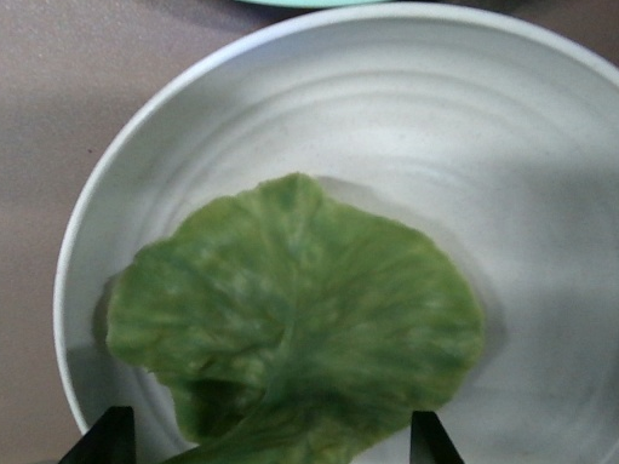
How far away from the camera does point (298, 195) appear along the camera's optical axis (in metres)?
0.14

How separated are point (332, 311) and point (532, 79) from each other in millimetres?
85

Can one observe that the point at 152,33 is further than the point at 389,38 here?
Yes

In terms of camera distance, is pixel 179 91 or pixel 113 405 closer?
pixel 179 91

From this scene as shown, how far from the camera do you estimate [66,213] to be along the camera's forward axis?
15.7cm

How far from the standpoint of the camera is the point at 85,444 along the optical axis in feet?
0.40

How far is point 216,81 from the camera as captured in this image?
4.76 inches

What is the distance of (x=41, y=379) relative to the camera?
176 millimetres

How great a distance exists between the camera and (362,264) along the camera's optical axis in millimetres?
141

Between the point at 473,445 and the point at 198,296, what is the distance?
113 mm

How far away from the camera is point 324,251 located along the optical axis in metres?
0.14

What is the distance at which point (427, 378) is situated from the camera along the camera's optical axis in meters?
0.15

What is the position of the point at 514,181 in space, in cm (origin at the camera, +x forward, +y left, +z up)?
(14.1, -6.1, 1.5)

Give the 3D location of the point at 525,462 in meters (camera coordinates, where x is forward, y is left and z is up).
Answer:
(0.166, -0.078, -0.084)

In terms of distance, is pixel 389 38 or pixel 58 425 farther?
pixel 58 425

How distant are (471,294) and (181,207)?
0.09m

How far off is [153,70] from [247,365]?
9.7 centimetres

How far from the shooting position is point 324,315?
14.7 cm

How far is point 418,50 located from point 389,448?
13.6 cm

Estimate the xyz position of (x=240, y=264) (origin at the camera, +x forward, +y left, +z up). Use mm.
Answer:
(143, 21, -10)

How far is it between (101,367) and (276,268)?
69 millimetres

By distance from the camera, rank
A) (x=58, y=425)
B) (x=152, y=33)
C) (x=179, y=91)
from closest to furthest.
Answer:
(x=179, y=91)
(x=152, y=33)
(x=58, y=425)

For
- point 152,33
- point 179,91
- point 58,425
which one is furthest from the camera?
point 58,425
